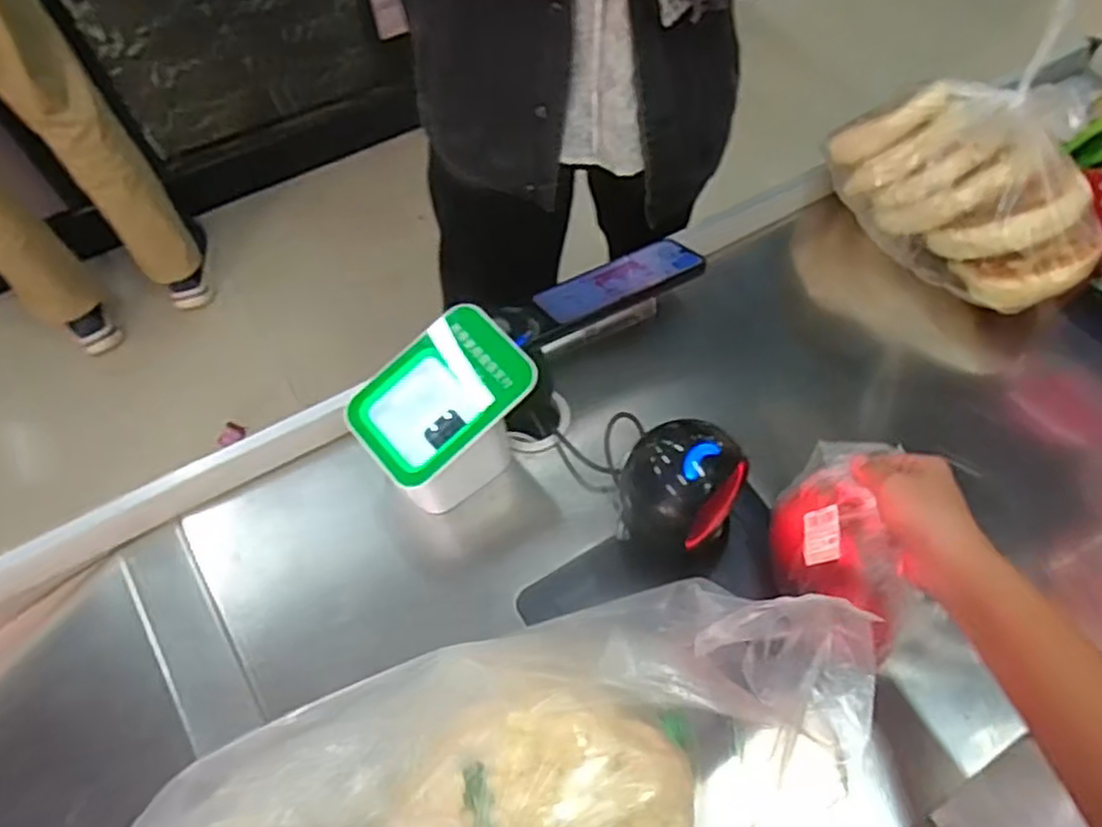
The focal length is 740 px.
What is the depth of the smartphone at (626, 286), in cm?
69.1
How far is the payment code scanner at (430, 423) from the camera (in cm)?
63.2
